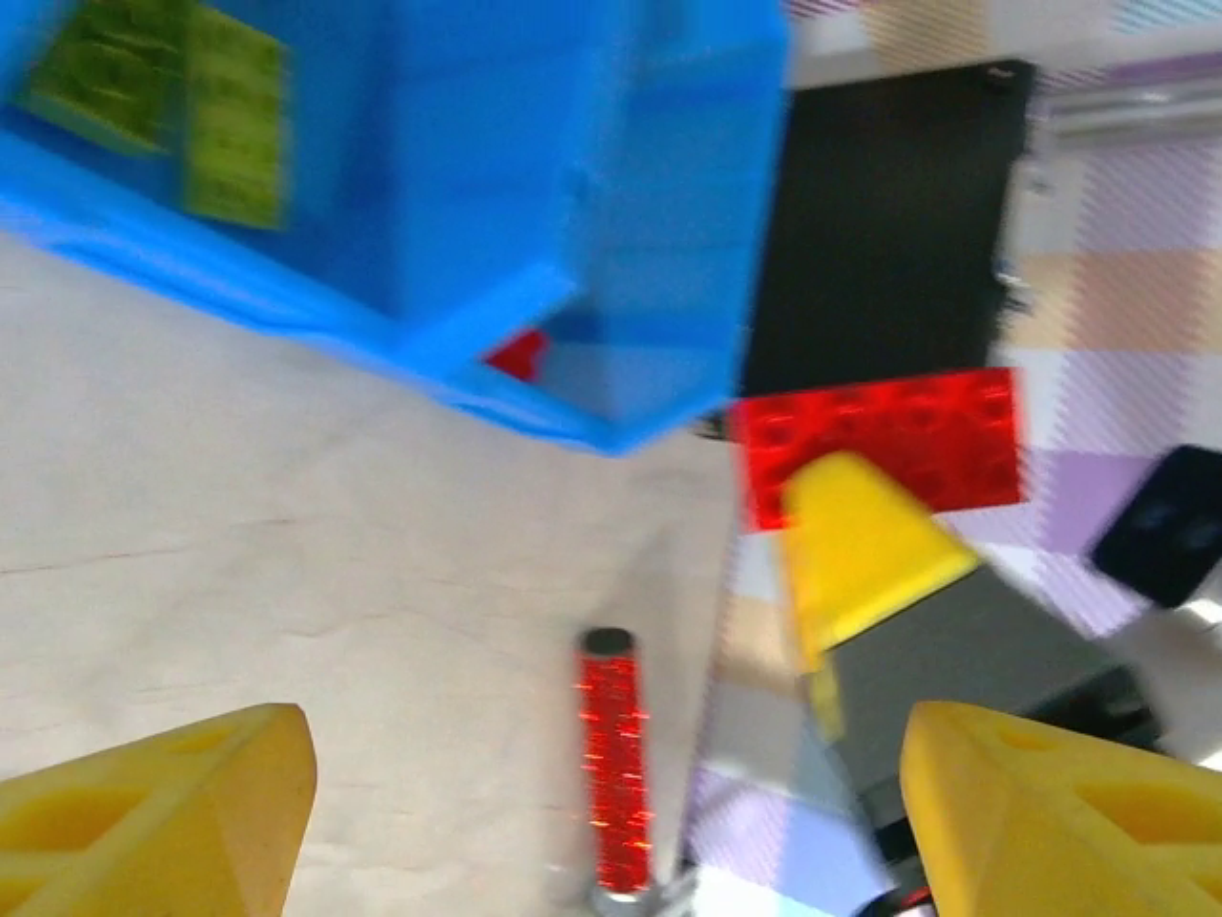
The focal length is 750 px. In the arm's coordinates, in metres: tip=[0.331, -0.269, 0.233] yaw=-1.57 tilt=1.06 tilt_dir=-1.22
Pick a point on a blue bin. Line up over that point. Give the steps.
Blue bin: pixel (510, 167)
Where the gripper would land: left of the picture
Offset right in the picture ~ 0.134 m
Offset up in the picture ~ 0.108 m
Picture right, in the arm's axes = (cos(yaw), sin(yaw)) = (cos(-1.57), sin(-1.57)) = (0.001, -1.000)
Picture up, in the arm's axes = (-sin(yaw), cos(yaw)) = (1.000, 0.001)
Move = offset right * picture right + offset up * picture up = 0.134 * (0.001, -1.000) + 0.108 * (1.000, 0.001) = (0.108, -0.134) m
Goal = tip + move = (0.331, -0.269) + (0.108, -0.134) = (0.439, -0.403) m
Distance to move = sqrt(0.108**2 + (-0.134)**2) = 0.172 m
Lined up already (within 0.02 m)? 0.172 >= 0.02, so no
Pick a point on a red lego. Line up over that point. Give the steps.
Red lego: pixel (940, 434)
Where the gripper would land: left of the picture
Offset right in the picture ~ 0.107 m
Offset up in the picture ~ 0.029 m
Picture right, in the arm's axes = (cos(yaw), sin(yaw)) = (cos(-1.57), sin(-1.57)) = (0.001, -1.000)
Picture up, in the arm's axes = (-sin(yaw), cos(yaw)) = (1.000, 0.001)
Move = offset right * picture right + offset up * picture up = 0.107 * (0.001, -1.000) + 0.029 * (1.000, 0.001) = (0.029, -0.107) m
Goal = tip + move = (0.331, -0.269) + (0.029, -0.107) = (0.360, -0.376) m
Distance to move = sqrt(0.029**2 + (-0.107)**2) = 0.111 m
Lined up already (within 0.02 m)? 0.111 >= 0.02, so no
